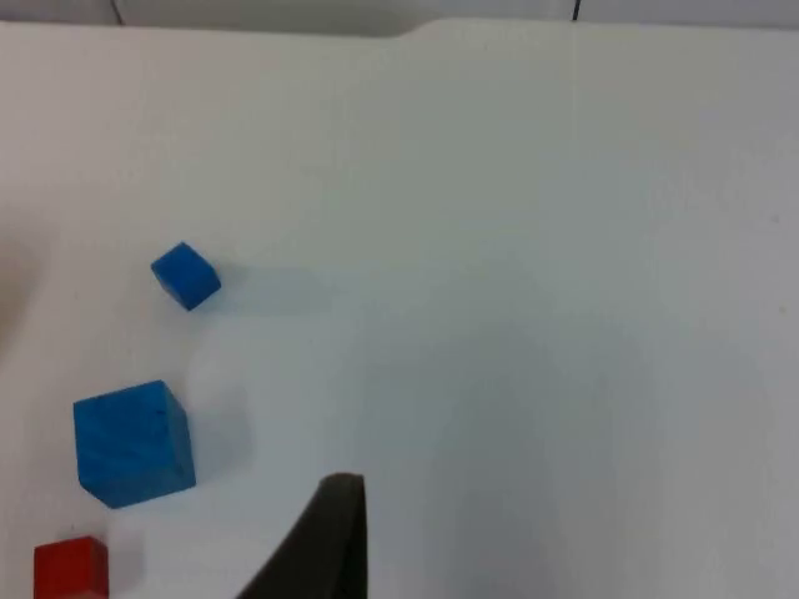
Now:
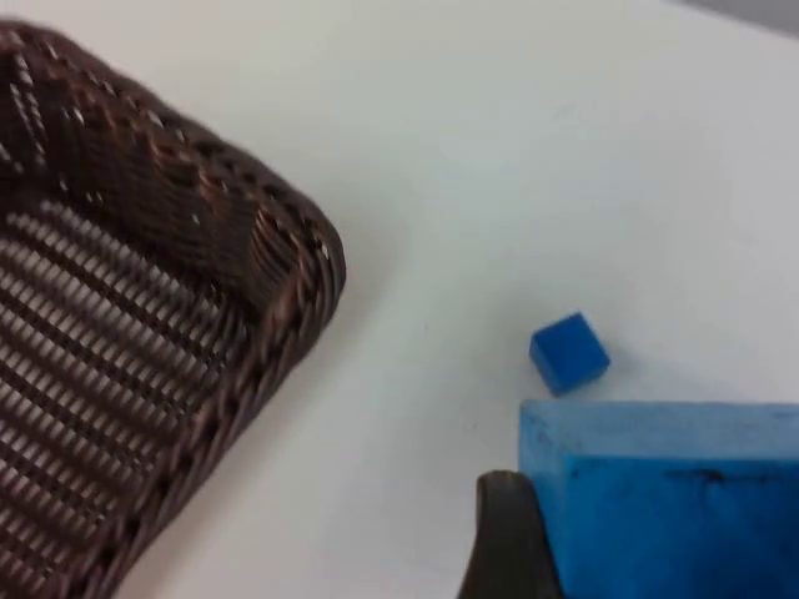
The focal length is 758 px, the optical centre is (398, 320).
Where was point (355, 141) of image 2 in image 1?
out of view
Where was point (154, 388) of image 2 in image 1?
out of view
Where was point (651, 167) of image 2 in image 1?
[231, 138]
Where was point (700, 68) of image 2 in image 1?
[255, 63]
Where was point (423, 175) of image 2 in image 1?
[54, 186]
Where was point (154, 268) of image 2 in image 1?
out of view
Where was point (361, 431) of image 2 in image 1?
[36, 383]
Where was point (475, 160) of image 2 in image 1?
[94, 165]
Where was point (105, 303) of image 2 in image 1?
out of view
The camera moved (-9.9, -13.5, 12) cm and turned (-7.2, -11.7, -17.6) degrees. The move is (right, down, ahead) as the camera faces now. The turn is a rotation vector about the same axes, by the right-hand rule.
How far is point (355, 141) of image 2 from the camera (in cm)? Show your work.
Same point in image 1: out of view, so can't triangulate
Depth: about 46.8 cm
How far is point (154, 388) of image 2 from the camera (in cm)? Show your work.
Same point in image 1: out of view, so can't triangulate
Depth: about 39.9 cm
